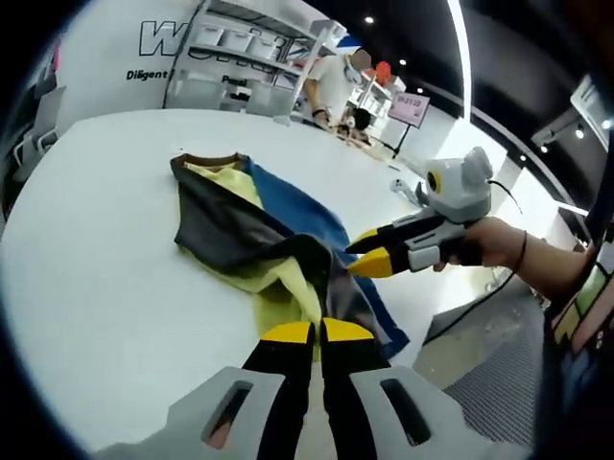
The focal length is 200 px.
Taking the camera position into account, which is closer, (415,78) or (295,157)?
(295,157)

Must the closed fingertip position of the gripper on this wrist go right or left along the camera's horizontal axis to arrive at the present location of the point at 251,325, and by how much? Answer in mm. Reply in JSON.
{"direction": "left", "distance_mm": 54}

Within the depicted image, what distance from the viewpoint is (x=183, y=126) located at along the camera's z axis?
51.0 cm

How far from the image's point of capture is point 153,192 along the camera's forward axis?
24.2 cm

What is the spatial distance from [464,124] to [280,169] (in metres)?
5.883

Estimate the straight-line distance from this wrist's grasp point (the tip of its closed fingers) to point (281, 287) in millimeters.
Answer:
87

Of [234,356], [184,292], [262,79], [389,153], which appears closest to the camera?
[234,356]

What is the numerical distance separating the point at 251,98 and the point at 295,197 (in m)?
2.120

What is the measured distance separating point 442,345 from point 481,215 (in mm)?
187

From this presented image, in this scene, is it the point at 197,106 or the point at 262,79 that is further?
the point at 262,79

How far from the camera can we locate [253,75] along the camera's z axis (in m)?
2.172

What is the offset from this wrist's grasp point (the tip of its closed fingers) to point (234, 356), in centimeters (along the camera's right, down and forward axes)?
(-6.3, 5.6, 1.5)

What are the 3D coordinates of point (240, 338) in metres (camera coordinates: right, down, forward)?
(-0.064, 0.097, 0.154)

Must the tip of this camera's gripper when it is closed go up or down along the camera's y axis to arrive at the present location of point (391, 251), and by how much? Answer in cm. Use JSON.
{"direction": "up", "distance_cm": 2.9}

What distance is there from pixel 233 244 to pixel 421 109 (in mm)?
2085

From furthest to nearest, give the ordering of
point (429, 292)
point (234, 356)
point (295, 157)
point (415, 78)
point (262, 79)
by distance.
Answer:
point (415, 78) → point (262, 79) → point (295, 157) → point (429, 292) → point (234, 356)

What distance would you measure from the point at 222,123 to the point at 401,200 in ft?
2.453

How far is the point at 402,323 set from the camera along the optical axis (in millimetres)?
237

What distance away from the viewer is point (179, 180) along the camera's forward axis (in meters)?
0.268

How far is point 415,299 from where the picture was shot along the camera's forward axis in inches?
11.25

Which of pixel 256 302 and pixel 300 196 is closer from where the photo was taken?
pixel 256 302

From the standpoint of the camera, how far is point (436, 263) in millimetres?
177

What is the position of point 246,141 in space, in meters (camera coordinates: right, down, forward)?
(-0.204, -0.272, 0.564)

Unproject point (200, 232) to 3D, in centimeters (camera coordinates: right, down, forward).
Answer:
(-13.3, 0.3, 21.6)

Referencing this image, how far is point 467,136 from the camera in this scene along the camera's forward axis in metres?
3.762

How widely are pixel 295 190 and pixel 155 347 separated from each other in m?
0.313

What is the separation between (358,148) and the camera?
4.376 feet
